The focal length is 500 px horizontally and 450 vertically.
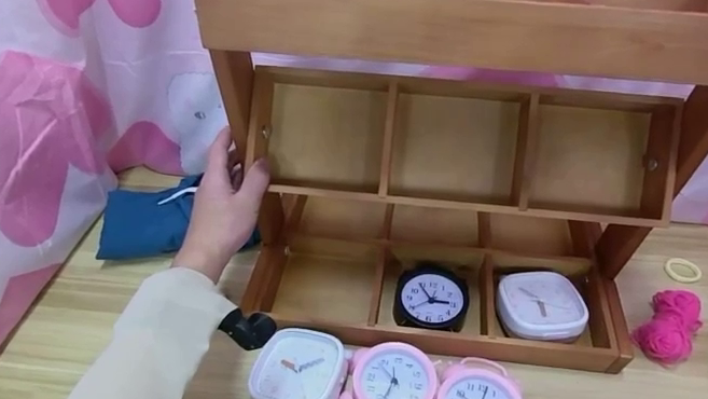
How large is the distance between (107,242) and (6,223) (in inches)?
4.31

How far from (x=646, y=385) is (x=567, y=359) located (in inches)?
4.26

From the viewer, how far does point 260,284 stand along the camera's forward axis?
0.581 metres

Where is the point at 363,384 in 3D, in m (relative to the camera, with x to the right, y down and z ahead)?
(0.010, 0.209, 0.511)

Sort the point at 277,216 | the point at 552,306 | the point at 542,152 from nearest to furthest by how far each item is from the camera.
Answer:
the point at 542,152 < the point at 552,306 < the point at 277,216

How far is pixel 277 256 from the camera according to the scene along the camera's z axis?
621 mm

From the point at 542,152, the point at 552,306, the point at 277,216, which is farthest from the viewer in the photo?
the point at 277,216

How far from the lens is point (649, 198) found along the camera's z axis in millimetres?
477

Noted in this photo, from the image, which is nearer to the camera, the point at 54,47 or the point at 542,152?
the point at 542,152

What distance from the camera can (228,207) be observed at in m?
0.450

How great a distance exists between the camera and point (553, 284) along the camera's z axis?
58.7 cm

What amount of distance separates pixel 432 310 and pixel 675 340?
26.8 centimetres

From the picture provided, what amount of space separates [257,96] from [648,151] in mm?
388

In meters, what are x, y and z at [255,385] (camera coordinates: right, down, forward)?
(-0.099, 0.209, 0.511)

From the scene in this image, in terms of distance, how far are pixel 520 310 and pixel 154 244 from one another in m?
0.458

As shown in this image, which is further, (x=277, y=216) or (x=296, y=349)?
(x=277, y=216)

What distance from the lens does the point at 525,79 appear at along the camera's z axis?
1.922ft

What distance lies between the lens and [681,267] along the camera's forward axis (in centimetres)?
64.0

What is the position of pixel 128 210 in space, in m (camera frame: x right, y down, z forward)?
(-0.286, 0.015, 0.654)

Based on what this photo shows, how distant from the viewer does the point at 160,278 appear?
39.6cm

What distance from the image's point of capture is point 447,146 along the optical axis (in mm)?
507

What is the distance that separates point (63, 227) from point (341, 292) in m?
0.355
